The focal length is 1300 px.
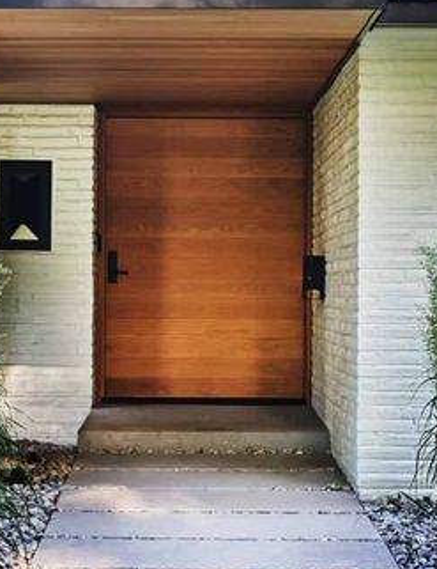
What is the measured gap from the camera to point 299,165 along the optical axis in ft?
30.5

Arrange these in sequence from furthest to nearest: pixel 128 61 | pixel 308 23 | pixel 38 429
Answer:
pixel 38 429, pixel 128 61, pixel 308 23

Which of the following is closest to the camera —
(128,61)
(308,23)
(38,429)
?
(308,23)

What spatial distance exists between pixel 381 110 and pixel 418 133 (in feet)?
0.76

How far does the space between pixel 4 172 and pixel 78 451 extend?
189cm

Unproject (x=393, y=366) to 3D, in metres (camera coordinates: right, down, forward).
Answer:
(0.89, 0.41, 6.70)

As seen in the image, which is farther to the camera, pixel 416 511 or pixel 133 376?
pixel 133 376

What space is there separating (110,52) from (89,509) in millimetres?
2276

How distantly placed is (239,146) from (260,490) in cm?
320

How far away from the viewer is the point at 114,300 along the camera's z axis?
9387 millimetres

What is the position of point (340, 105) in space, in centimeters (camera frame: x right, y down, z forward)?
(70, -102, 738)

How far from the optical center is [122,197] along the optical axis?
9.32m

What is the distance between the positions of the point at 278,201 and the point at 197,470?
2.60 m

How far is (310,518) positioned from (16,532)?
1381 mm

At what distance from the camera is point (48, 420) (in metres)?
8.59

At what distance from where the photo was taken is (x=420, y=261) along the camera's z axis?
261 inches

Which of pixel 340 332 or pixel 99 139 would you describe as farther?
pixel 99 139

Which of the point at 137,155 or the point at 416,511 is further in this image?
the point at 137,155

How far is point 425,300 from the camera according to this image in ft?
22.1

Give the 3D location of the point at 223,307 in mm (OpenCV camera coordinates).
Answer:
(38, 163, 9417)

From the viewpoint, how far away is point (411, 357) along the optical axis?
6705 mm

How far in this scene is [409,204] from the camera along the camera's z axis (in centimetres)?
669

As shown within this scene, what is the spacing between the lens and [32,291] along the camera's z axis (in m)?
8.66
